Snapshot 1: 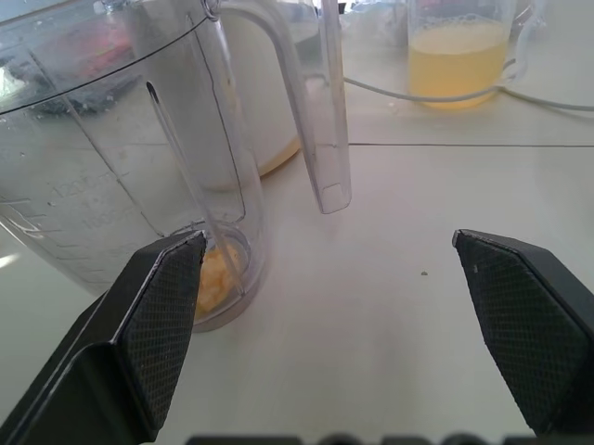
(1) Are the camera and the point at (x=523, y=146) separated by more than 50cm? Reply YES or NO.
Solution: NO.
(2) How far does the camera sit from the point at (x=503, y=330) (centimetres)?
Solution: 7.8cm.
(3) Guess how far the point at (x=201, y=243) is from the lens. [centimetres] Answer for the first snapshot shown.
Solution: 9.7cm.
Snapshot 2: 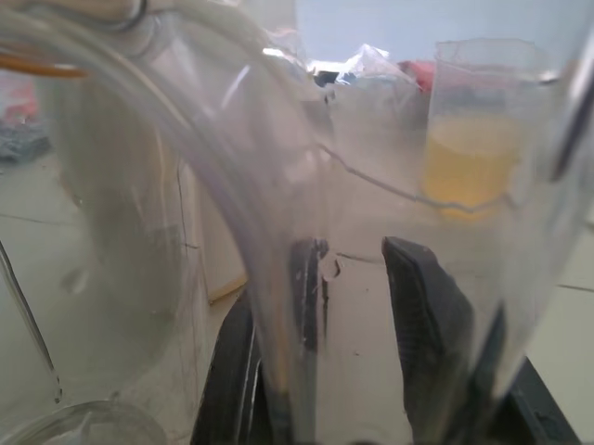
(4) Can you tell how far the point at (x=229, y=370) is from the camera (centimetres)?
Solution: 6.1cm.
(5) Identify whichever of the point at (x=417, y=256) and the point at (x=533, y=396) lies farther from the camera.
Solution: The point at (x=417, y=256).
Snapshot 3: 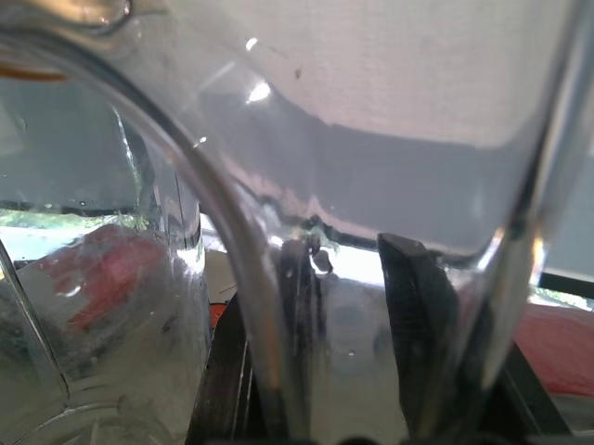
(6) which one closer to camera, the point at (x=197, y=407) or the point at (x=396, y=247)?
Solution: The point at (x=197, y=407).
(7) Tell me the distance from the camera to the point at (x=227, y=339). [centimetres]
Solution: 6.9cm.
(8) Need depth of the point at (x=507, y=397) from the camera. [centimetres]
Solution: 6.5cm.
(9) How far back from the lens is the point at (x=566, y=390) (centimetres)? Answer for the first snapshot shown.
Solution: 6.1cm.
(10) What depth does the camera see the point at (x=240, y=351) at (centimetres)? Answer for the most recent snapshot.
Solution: 6.8cm.
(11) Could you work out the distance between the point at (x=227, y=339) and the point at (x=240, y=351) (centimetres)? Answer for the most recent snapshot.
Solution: 0.3cm.
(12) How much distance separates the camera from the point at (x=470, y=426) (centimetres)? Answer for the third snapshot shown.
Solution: 7.3cm.
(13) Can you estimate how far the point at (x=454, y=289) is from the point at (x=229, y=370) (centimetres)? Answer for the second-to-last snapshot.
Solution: 4.8cm.
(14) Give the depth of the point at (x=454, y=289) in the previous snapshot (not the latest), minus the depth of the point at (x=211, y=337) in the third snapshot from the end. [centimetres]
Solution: -14.1cm.
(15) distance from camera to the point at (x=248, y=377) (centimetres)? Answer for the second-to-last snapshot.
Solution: 6.3cm.
